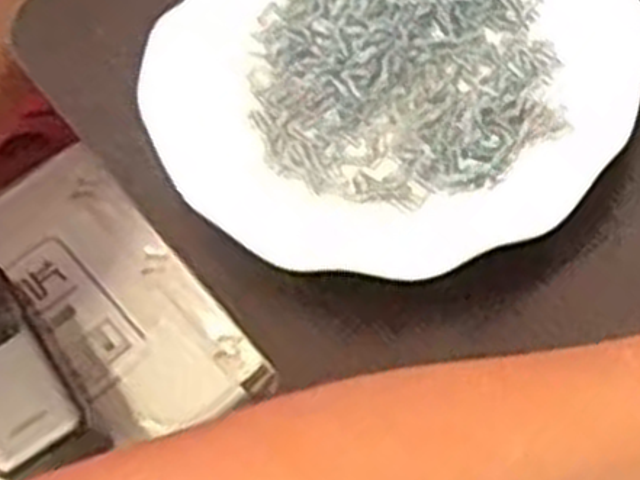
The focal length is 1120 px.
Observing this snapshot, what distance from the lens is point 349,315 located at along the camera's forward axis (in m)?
0.42

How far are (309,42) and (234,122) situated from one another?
0.153ft

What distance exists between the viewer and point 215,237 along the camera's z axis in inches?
16.30

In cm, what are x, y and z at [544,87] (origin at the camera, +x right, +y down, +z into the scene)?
(8.7, -5.8, 42.3)

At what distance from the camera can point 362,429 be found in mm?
321

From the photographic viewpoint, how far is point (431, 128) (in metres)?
0.42

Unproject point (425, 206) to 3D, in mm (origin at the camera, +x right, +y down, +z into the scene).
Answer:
(40, -12, 413)

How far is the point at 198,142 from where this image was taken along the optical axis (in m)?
0.42

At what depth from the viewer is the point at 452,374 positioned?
1.091 ft

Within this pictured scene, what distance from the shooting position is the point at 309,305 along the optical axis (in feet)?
1.38

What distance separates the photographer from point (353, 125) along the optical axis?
43.4 cm

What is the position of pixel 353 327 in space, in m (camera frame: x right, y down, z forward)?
(0.014, 0.032, 0.426)

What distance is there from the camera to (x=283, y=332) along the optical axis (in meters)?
0.43
